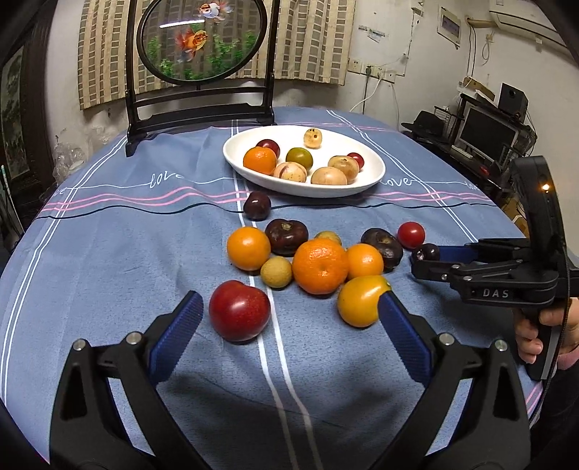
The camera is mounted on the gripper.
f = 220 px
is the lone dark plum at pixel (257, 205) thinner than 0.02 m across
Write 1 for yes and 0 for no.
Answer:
0
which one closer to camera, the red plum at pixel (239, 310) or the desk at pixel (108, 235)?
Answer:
the red plum
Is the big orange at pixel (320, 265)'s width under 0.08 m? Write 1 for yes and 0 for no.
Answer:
1
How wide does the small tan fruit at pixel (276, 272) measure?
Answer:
0.026 m
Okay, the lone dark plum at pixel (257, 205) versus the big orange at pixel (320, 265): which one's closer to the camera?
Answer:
the big orange
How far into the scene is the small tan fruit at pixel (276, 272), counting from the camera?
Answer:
0.170 m
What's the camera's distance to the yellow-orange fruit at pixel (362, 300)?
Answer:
0.142 m
